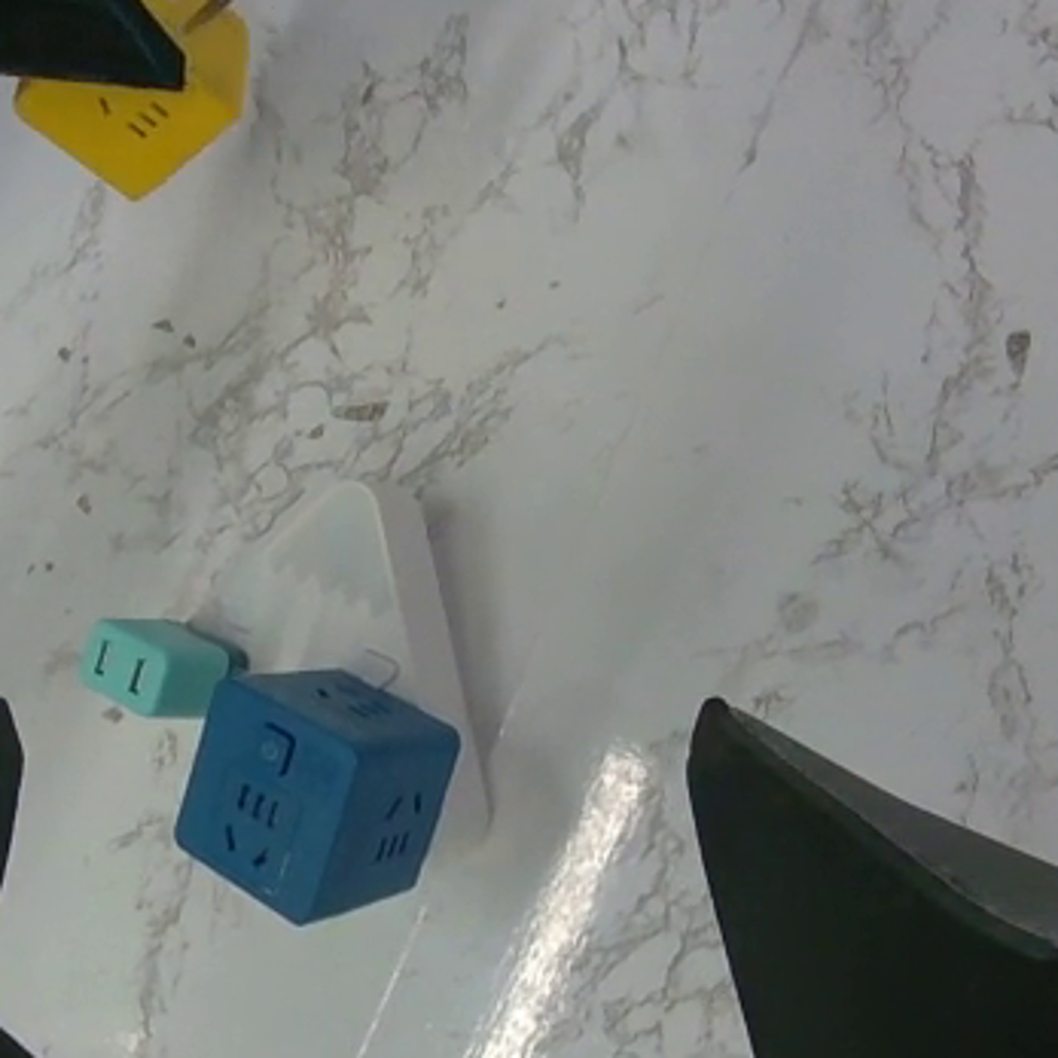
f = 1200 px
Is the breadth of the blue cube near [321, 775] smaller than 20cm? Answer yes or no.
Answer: Yes
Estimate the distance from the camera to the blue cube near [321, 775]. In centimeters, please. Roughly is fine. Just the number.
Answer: 35
